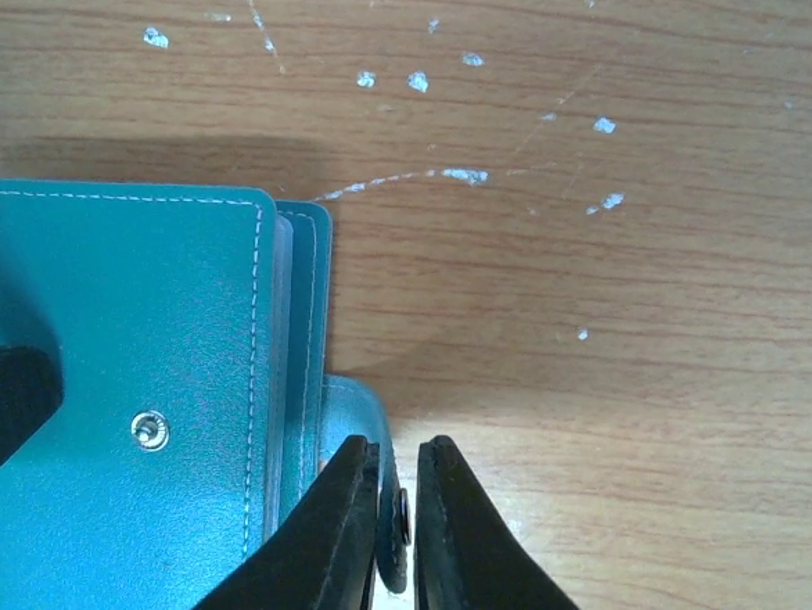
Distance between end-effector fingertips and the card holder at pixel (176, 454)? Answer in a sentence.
It's 2.0 in.
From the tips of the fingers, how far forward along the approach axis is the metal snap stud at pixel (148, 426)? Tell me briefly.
Roughly 0.6 in.
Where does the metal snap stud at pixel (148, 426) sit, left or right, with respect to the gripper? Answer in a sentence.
I'm going with left.
